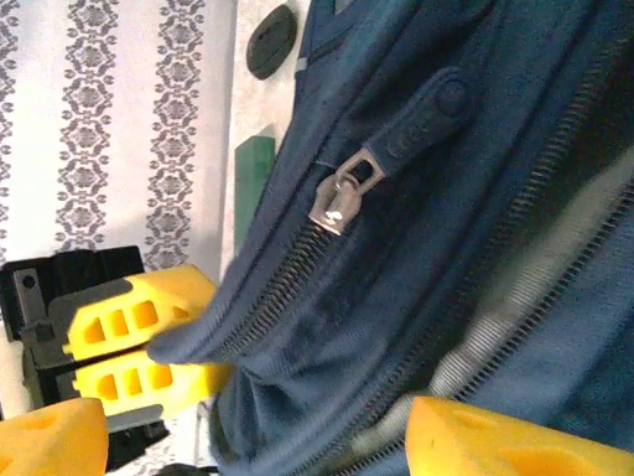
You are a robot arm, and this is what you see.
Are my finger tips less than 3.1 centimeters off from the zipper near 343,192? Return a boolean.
false

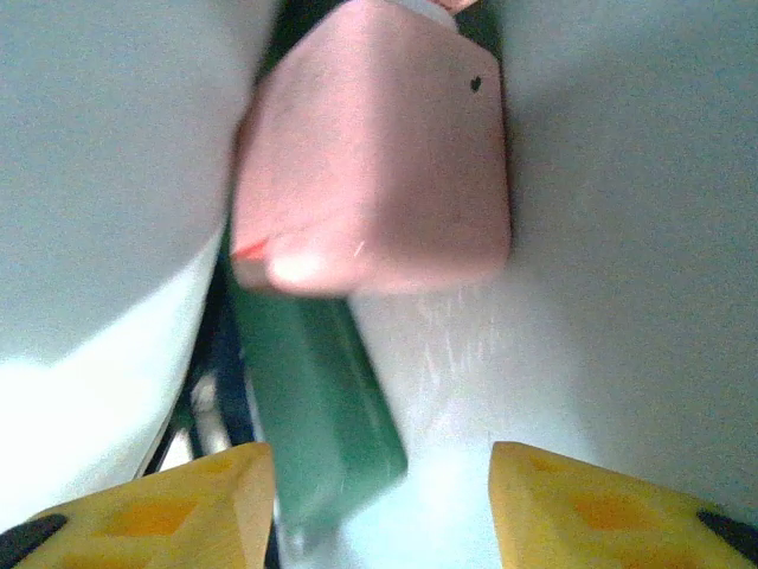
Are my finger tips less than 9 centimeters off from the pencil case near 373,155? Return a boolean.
true

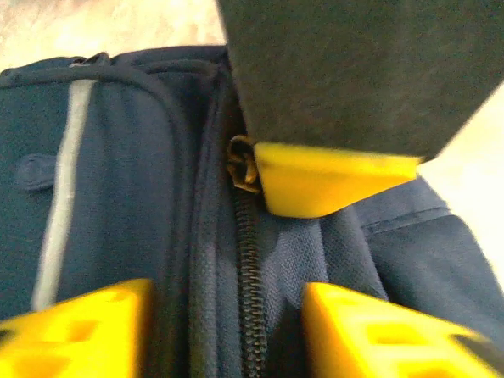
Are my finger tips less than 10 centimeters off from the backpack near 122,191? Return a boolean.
true

